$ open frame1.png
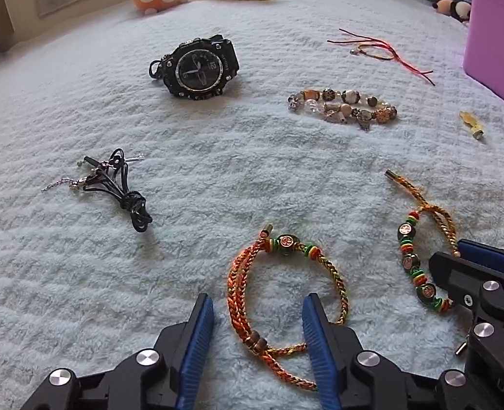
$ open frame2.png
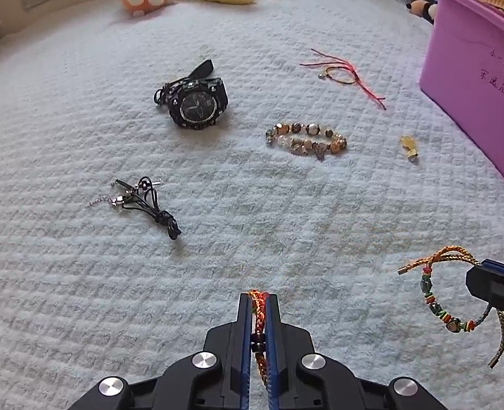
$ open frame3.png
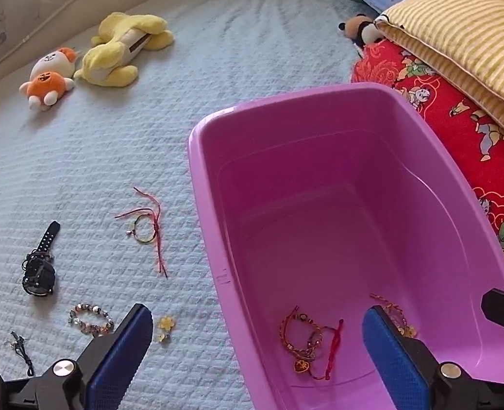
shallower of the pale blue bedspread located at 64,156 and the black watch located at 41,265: the black watch
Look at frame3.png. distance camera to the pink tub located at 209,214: 9.7 inches
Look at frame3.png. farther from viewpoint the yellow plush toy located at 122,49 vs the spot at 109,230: the yellow plush toy located at 122,49
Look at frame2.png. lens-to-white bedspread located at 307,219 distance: 9.8 inches
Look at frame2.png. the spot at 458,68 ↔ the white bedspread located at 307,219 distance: 12.9 inches
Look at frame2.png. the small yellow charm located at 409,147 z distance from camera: 12.4 inches
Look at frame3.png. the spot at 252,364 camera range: 7.4 inches
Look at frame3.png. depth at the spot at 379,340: 3.8 inches
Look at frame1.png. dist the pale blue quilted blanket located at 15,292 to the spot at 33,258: 0.9 inches
